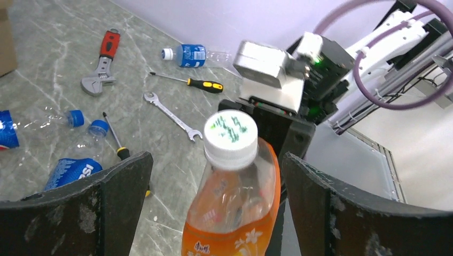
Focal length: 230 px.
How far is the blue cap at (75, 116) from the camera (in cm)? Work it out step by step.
True span ≈ 3.0 cm
Opposite edges: (74, 109), (77, 126)
Span in pixels = √((77 - 74)² + (126 - 109)²) = 17 px
Distance from the camera = focal length × true span / span in pixels = 230 × 3.0 / 17 = 40.6 cm
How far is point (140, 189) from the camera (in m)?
0.129
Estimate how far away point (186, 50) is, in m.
0.626
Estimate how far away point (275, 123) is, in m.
0.221
